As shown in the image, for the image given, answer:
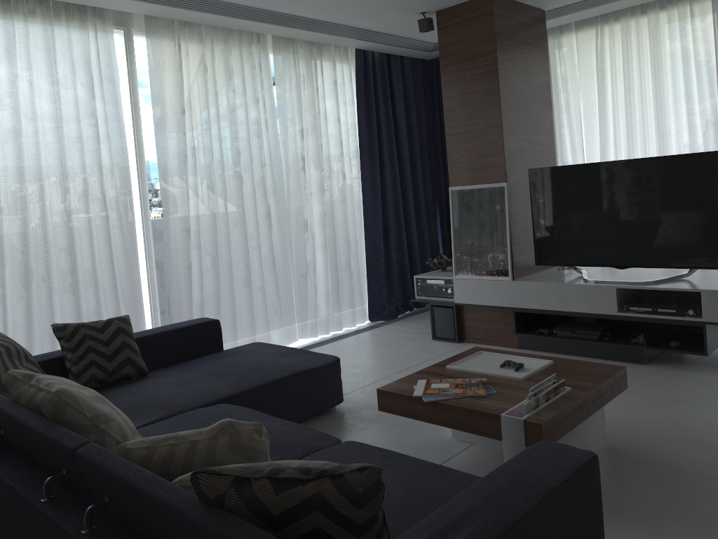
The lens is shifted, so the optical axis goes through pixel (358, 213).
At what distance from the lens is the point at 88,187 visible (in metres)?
4.03

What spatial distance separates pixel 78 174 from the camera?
399 centimetres

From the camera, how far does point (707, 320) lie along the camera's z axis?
11.6 feet

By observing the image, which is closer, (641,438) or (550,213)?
(641,438)

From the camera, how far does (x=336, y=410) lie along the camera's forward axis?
11.6 feet

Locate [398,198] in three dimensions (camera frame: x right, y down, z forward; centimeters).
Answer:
(39, -16, 608)

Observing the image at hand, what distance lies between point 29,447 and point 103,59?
288 centimetres

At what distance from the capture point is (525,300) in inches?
171

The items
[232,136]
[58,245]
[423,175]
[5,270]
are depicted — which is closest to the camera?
[5,270]

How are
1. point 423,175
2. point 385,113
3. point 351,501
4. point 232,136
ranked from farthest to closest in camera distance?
point 423,175, point 385,113, point 232,136, point 351,501

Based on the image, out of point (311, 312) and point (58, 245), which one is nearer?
point (58, 245)

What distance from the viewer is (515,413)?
2383 millimetres

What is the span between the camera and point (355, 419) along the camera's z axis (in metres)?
3.36

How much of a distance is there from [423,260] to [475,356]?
3.29 meters

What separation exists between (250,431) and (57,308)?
2.77 m

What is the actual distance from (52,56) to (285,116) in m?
1.85

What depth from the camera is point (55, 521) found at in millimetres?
1602

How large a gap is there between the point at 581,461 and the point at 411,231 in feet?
15.4

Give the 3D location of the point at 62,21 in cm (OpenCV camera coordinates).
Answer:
(-189, -123, 395)

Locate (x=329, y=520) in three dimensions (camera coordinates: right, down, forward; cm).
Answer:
(-6, 59, 120)

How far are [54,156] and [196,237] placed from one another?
43.4 inches

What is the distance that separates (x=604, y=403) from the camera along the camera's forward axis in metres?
2.61

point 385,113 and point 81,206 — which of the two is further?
point 385,113
